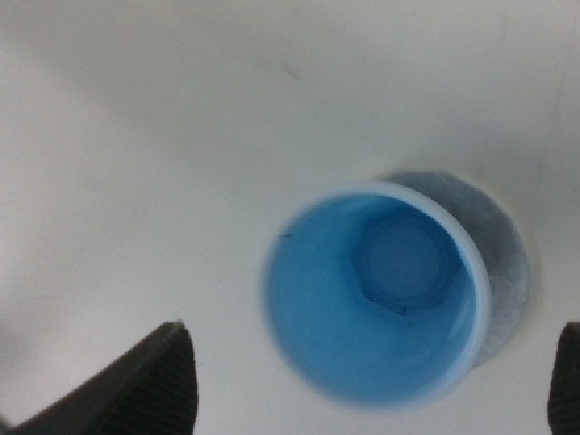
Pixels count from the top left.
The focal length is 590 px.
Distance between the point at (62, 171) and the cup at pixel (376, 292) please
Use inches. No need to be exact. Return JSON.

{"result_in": 6}

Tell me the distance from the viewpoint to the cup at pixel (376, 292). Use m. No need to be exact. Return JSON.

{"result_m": 0.25}

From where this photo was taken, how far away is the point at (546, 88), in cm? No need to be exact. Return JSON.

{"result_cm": 23}

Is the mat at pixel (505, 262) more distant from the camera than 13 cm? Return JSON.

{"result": true}

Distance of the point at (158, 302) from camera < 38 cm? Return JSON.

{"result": true}

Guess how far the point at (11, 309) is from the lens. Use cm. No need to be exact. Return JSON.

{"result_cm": 31}

